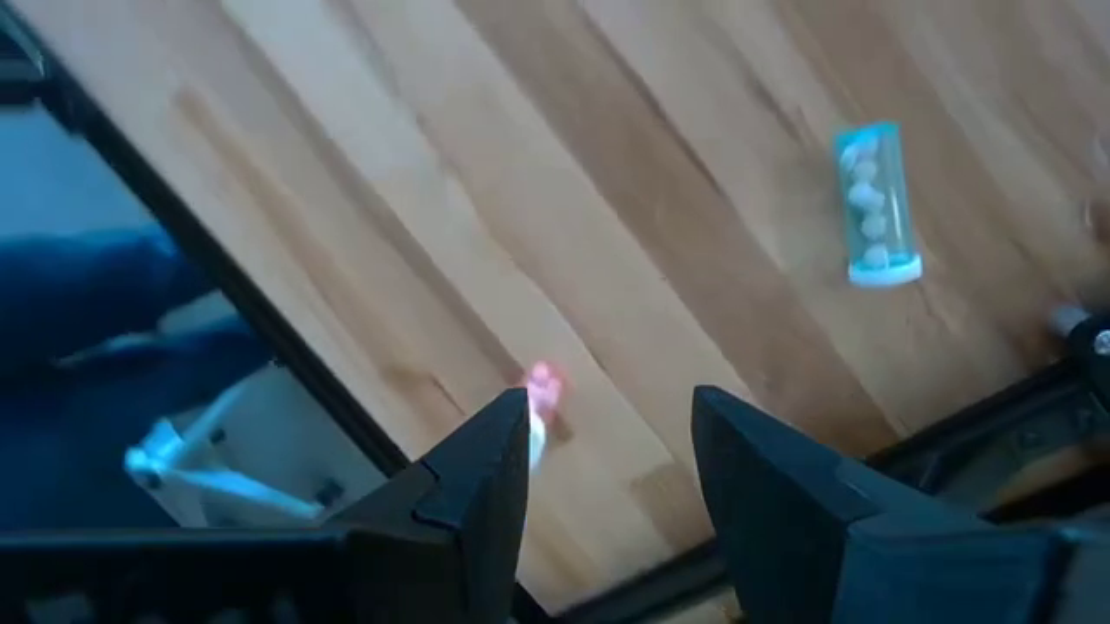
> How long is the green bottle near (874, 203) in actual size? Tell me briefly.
Best guess, 2.6 inches.
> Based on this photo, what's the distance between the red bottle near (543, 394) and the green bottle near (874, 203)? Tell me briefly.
It comes to 7.0 inches.
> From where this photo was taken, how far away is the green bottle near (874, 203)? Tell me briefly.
That's 9.0 inches.
